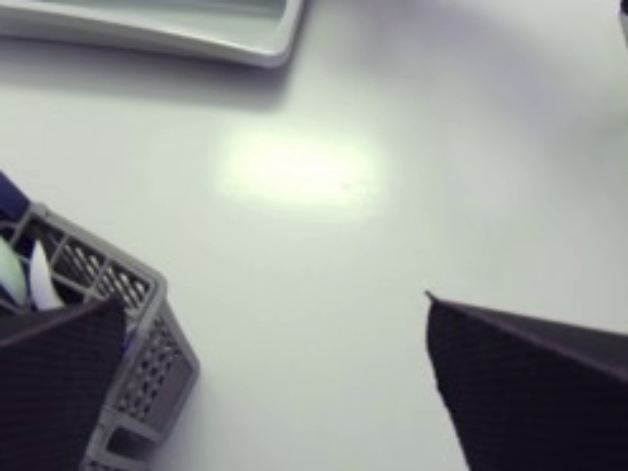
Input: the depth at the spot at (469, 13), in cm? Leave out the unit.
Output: 42.0
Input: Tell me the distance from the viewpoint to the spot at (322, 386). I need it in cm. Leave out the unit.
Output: 29.4
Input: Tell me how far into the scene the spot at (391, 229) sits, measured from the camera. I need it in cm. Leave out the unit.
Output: 33.5
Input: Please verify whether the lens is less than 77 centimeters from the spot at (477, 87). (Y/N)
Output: Y
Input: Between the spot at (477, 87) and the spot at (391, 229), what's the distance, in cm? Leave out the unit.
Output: 13.3
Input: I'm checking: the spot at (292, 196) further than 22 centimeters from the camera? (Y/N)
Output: Y
